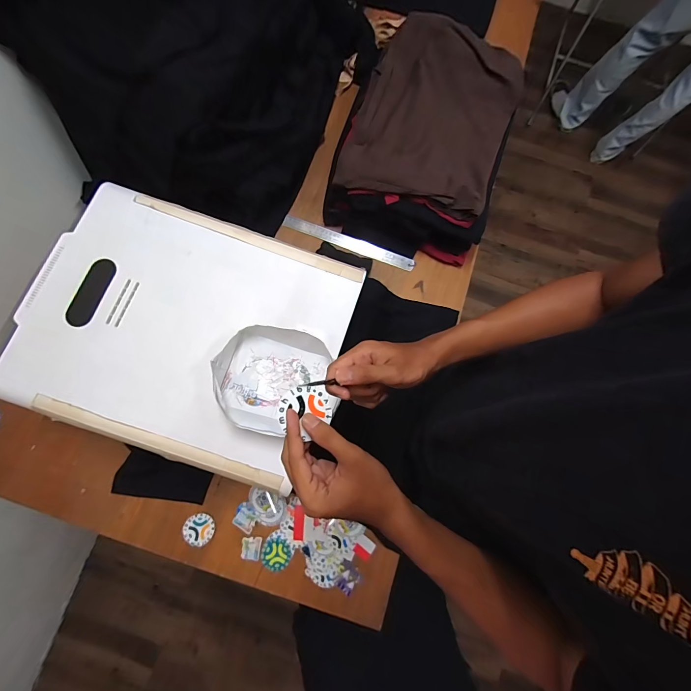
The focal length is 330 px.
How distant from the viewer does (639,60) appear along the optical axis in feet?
4.87

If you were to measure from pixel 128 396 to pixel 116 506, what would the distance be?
0.27 m

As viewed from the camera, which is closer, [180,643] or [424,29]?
[424,29]

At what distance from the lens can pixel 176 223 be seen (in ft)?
1.93

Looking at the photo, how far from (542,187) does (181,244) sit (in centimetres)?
191.3

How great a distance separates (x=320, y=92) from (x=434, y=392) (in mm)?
721

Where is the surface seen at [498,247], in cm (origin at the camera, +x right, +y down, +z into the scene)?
(76.3, -48.6, 167.0)

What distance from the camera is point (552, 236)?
1.71 meters

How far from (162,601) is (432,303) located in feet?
5.01

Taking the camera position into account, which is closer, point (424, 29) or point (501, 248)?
point (424, 29)

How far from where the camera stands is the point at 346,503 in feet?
1.03

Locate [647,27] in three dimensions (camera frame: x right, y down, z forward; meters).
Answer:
(1.283, -1.350, 1.421)

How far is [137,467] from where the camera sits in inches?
25.88

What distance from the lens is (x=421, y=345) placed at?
392 mm

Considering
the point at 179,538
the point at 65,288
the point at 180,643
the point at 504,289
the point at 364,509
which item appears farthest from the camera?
the point at 504,289

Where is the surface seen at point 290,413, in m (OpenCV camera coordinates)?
(-0.056, 0.068, 0.336)

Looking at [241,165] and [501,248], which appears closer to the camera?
[241,165]

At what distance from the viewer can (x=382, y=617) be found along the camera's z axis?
61.1cm

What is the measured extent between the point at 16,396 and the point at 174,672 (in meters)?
1.34

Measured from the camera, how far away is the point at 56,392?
52.4 centimetres

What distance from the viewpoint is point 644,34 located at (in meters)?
1.44

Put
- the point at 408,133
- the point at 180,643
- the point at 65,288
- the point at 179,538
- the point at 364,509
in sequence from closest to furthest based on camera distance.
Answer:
the point at 364,509 → the point at 65,288 → the point at 179,538 → the point at 408,133 → the point at 180,643

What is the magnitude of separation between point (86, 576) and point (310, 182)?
165.8cm
